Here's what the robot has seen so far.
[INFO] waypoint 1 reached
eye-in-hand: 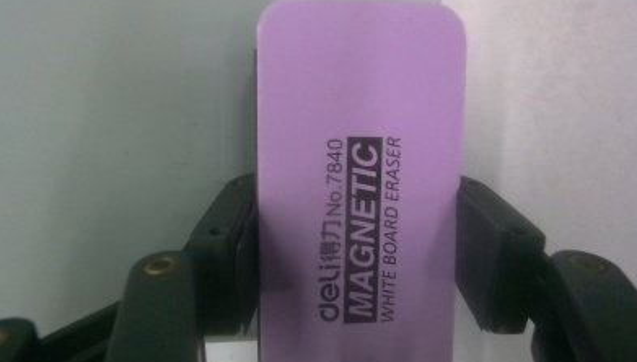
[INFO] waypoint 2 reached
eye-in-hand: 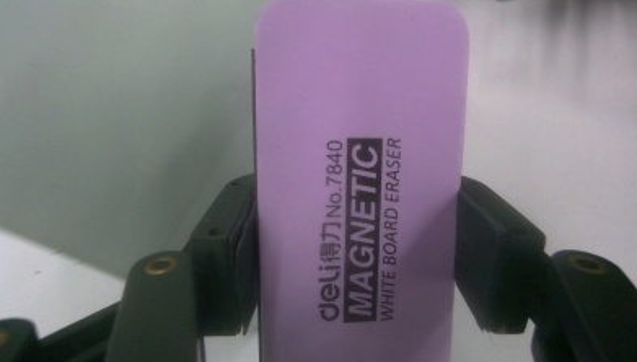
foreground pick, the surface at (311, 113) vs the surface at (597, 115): The surface at (311, 113).
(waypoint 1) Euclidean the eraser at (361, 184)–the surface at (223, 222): 1.3 inches.
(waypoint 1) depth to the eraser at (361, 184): 3.3 inches.
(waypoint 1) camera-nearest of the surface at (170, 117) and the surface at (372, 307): The surface at (372, 307).
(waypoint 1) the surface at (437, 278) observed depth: 3.4 inches.
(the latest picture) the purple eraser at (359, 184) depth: 3.3 inches.
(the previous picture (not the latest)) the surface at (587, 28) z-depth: 6.2 inches.
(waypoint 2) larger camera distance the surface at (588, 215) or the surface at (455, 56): The surface at (588, 215).
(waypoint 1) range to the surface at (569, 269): 2.5 inches.
